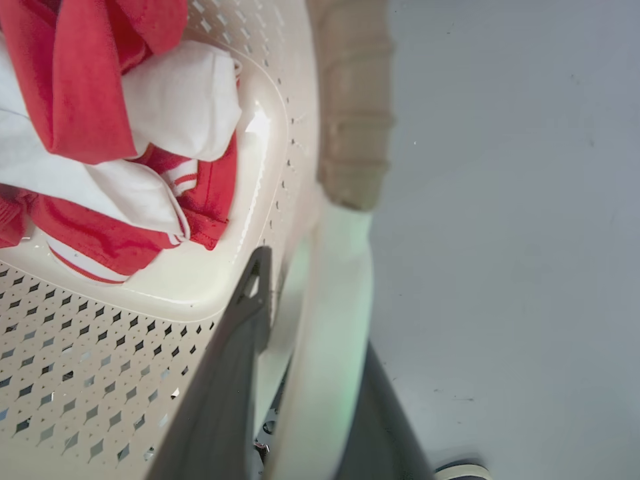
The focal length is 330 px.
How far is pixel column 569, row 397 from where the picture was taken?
About 60.7 centimetres from the camera.
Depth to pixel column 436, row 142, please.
About 48.5 centimetres from the camera.
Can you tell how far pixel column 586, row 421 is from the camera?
Looks like 62.5 centimetres.
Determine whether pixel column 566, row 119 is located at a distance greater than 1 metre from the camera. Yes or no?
no
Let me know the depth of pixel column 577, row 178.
I'd say 51.0 centimetres.
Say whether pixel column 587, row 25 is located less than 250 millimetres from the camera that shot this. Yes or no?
no
